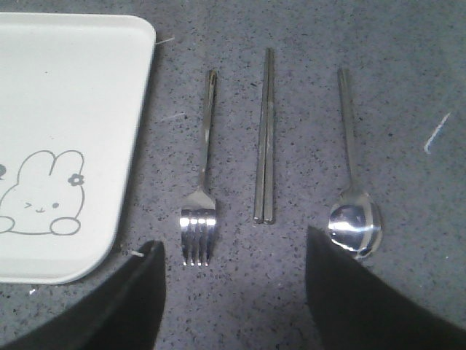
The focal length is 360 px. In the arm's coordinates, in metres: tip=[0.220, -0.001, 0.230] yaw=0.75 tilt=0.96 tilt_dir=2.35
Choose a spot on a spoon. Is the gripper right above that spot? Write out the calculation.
Spoon: pixel (354, 222)
Where the gripper would land: (247, 335)
Error right in the picture ≈ 0.079 m
Error up in the picture ≈ 0.073 m
Picture right, in the arm's axes = (cos(yaw), sin(yaw)) = (cos(0.75), sin(0.75)) = (0.732, 0.682)
Picture up, in the arm's axes = (-sin(yaw), cos(yaw)) = (-0.682, 0.732)
Move = error right * picture right + error up * picture up = 0.079 * (0.732, 0.682) + 0.073 * (-0.682, 0.732) = (0.008, 0.107) m
New position = tip + move = (0.220, -0.001) + (0.008, 0.107) = (0.228, 0.106) m
Length of the move = sqrt(0.008^2 + 0.107^2) = 0.107 m
Lined up (within 0.02 m)? 0.107 >= 0.02, so no
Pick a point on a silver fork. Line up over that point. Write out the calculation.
Silver fork: pixel (198, 220)
Where the gripper would land: (247, 335)
Error right in the picture ≈ -0.032 m
Error up in the picture ≈ 0.074 m
Picture right, in the arm's axes = (cos(yaw), sin(yaw)) = (cos(0.75), sin(0.75)) = (0.732, 0.682)
Picture up, in the arm's axes = (-sin(yaw), cos(yaw)) = (-0.682, 0.732)
Move = error right * picture right + error up * picture up = -0.032 * (0.732, 0.682) + 0.074 * (-0.682, 0.732) = (-0.074, 0.032) m
New position = tip + move = (0.220, -0.001) + (-0.074, 0.032) = (0.146, 0.031) m
Length of the move = sqrt((-0.074)^2 + 0.032^2) = 0.081 m
Already lined up (within 0.02 m)? 0.081 >= 0.02, so no
